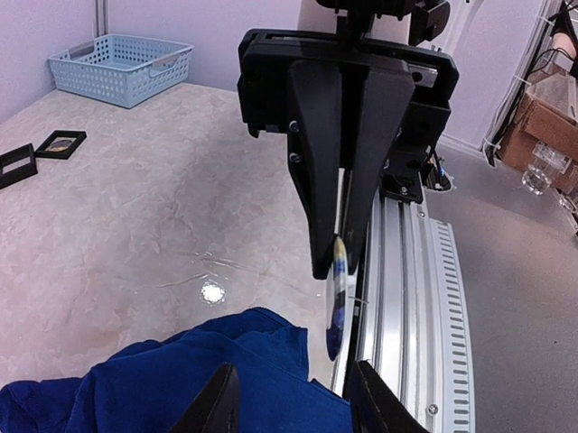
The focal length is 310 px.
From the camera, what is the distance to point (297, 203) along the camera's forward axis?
40.9 centimetres

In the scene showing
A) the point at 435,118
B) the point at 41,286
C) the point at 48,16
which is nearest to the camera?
the point at 435,118

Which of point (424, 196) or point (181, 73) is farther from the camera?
point (181, 73)

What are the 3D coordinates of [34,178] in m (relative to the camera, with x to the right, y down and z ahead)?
(-0.371, -0.052, 0.359)

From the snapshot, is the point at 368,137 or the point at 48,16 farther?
the point at 48,16

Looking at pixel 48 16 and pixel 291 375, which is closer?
pixel 291 375

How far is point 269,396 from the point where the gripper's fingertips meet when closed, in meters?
0.093

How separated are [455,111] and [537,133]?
21.1 cm

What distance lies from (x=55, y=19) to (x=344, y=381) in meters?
0.856

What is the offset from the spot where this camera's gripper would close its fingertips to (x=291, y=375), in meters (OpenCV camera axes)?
(0.002, 0.051, 0.092)

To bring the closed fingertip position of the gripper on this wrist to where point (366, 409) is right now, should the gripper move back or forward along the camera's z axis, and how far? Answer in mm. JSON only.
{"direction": "back", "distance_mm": 18}

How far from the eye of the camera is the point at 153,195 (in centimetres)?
37.6

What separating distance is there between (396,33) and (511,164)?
2.270 feet

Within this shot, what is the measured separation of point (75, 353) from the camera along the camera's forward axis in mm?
217

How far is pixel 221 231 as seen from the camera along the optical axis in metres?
0.353

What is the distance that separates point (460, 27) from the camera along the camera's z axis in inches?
19.19

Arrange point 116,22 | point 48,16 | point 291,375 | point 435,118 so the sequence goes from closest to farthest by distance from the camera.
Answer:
point 435,118 → point 291,375 → point 48,16 → point 116,22

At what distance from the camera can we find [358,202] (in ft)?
0.336

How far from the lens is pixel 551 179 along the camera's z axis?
1.786 feet

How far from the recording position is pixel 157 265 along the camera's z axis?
0.998 feet

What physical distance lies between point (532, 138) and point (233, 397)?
79.4 centimetres

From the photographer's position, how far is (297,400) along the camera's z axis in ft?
0.561

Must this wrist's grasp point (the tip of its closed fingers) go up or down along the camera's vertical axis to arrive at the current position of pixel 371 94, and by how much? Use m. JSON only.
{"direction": "up", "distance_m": 0.096}

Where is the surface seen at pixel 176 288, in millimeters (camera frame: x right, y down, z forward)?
(-109, 73, 291)

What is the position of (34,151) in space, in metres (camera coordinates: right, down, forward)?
(-0.422, -0.105, 0.402)

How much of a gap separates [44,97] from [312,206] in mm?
752

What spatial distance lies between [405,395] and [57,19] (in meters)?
0.914
